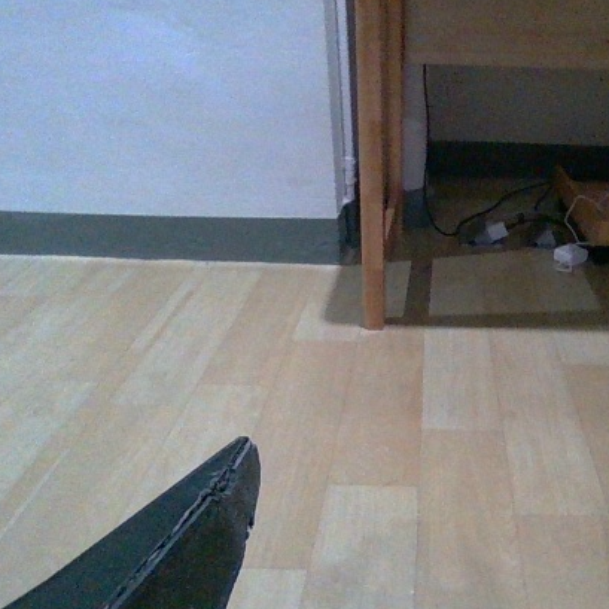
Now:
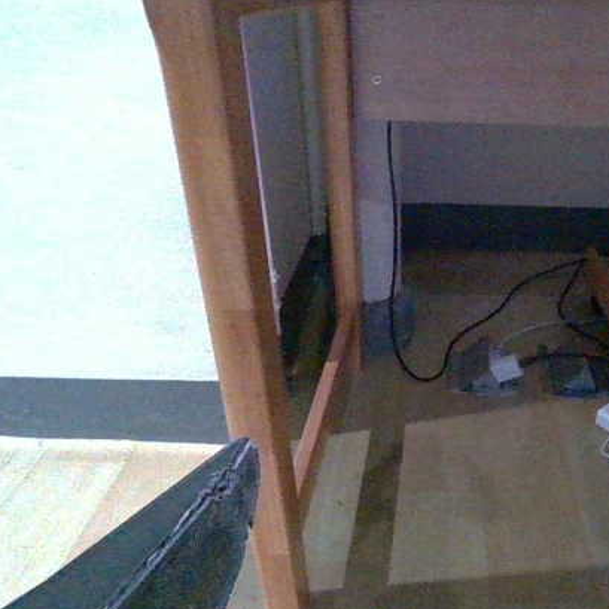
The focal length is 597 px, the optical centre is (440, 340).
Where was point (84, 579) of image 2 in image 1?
on the gripper
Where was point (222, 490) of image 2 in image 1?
on the gripper
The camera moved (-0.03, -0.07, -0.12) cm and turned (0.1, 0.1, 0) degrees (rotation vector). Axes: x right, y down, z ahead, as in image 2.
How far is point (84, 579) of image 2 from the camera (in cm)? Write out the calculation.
In image 1: it moves with the camera, so can't triangulate
Depth ≈ 6.8 cm
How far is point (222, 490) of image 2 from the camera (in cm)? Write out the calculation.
In image 1: it moves with the camera, so can't triangulate
Depth ≈ 8.6 cm
